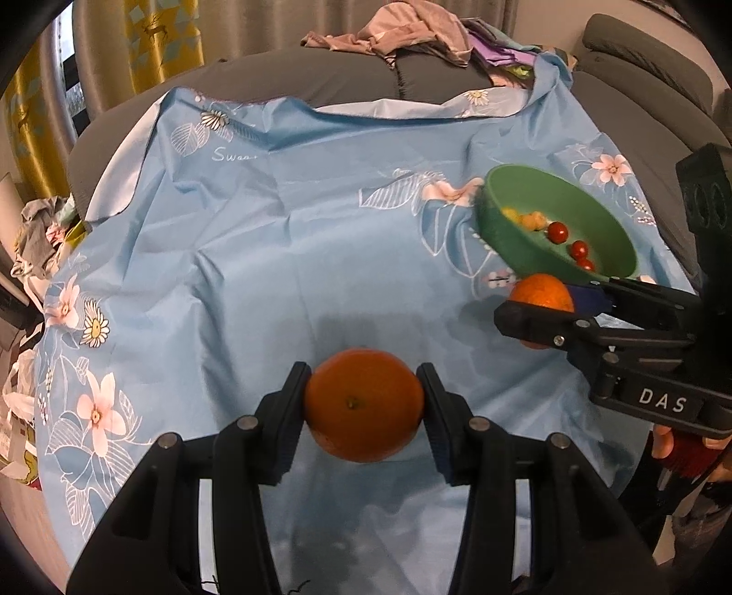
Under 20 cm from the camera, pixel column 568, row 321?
yes
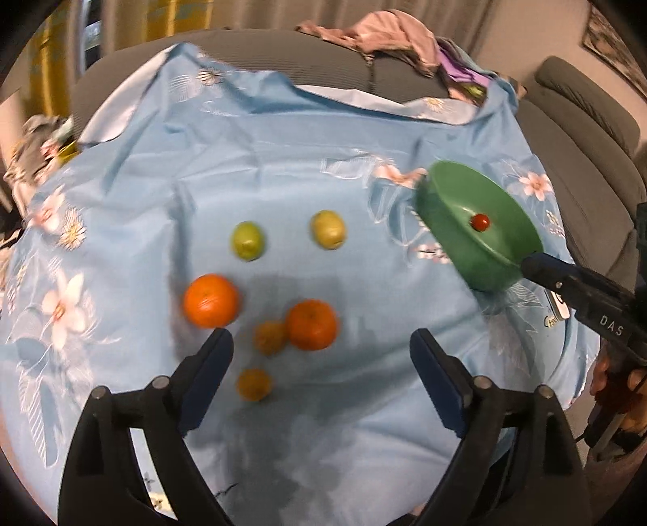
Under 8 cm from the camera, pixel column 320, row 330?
no
